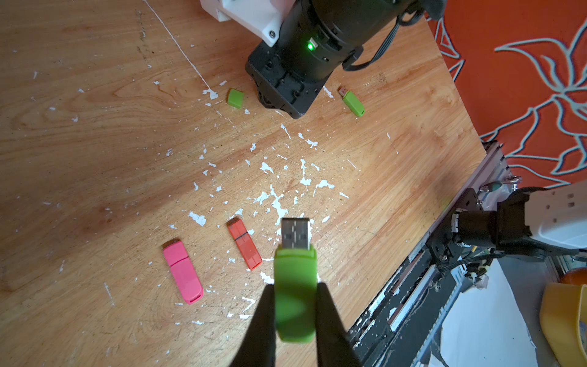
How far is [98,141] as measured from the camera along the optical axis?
20.0cm

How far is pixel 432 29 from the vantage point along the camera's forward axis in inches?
22.13

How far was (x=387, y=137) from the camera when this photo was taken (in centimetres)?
37.5

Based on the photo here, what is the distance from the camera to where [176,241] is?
8.46 inches

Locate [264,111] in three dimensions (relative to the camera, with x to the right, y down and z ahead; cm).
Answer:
(-4.3, -8.4, 27.9)

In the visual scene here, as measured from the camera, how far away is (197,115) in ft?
0.792

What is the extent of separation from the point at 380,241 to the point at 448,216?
0.628 feet

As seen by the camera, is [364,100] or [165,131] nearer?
[165,131]

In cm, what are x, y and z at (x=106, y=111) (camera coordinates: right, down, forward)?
(-19.1, -6.2, 20.6)

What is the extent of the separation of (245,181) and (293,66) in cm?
13.4

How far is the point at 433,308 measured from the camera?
362 millimetres

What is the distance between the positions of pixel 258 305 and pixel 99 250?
0.200 m

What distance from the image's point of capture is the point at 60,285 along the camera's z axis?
0.175 m

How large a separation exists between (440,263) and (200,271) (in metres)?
0.405

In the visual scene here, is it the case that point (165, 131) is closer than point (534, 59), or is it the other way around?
point (165, 131)

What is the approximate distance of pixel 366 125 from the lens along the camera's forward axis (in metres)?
0.356

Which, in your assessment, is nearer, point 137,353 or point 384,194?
point 137,353

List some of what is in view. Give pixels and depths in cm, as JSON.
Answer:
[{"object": "green usb drive", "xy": [295, 282], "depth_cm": 8.5}, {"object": "capped pink drive", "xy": [182, 275], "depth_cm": 20.7}, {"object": "orange drive", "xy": [245, 244], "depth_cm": 23.6}]
